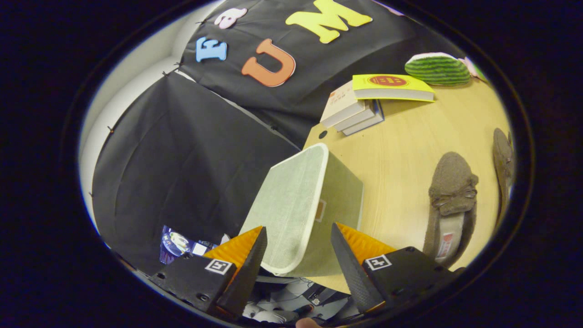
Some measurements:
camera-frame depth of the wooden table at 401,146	12.2 inches
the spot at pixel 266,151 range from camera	40.4 inches
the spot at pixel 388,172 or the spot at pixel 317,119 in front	The spot at pixel 388,172
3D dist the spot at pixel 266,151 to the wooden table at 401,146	34.0 inches
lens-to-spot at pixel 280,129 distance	42.3 inches
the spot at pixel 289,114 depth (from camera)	36.5 inches
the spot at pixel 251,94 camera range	32.7 inches
